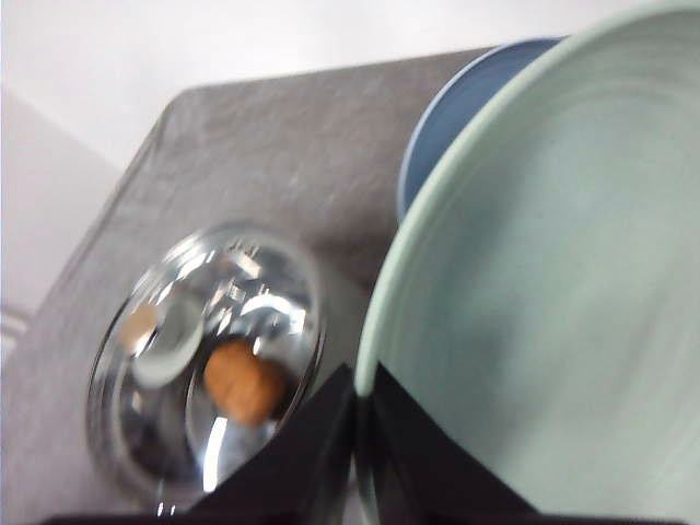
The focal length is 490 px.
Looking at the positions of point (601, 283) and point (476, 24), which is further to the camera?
point (476, 24)

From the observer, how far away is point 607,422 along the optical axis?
172mm

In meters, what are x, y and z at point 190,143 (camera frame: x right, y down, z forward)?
(-0.290, -0.201, 0.852)

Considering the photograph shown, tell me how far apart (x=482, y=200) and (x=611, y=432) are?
10.0cm

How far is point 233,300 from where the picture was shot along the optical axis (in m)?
0.46

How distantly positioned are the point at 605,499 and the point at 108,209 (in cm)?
90.7

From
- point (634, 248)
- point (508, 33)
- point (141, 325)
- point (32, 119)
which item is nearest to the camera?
point (634, 248)

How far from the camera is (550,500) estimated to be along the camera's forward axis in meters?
0.16

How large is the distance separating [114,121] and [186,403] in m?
1.05

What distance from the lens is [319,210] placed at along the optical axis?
0.61 meters

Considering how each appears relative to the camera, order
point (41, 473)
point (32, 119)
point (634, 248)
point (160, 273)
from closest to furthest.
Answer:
point (634, 248) < point (160, 273) < point (41, 473) < point (32, 119)

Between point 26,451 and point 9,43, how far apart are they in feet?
2.92

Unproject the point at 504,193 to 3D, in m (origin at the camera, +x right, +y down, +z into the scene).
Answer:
(0.041, -0.019, 0.139)

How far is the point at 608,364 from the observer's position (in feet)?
0.56

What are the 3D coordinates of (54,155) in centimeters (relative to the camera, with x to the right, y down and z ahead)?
(-87.7, -30.3, 142.7)

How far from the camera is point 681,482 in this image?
17.2cm

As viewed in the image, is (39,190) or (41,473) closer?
(41,473)

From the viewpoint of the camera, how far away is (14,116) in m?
1.33

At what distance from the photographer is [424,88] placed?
62.1cm

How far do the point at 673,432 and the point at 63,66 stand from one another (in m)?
1.27

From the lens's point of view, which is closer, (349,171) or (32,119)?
(349,171)

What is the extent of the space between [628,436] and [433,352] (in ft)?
0.28

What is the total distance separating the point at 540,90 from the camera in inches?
4.80
